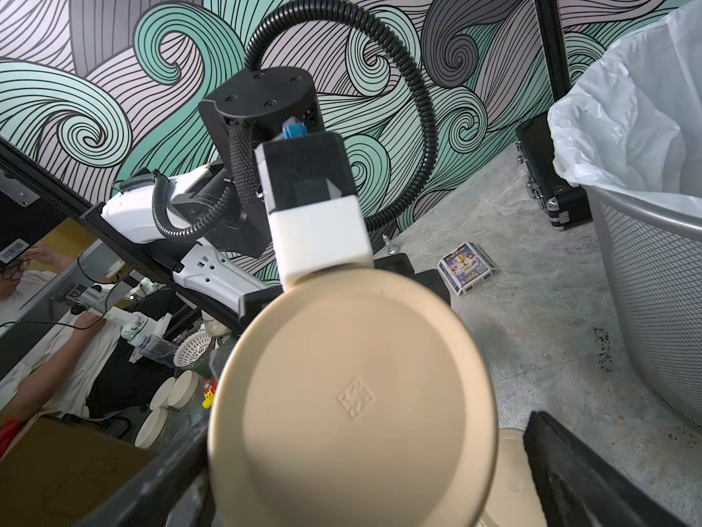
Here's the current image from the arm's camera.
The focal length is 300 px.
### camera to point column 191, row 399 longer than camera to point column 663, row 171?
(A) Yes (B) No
(A)

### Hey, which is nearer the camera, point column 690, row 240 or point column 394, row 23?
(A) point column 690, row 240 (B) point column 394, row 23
(A)

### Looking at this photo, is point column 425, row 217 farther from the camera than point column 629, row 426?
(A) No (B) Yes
(B)

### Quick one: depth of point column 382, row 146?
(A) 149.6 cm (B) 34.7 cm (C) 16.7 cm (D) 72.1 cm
(D)

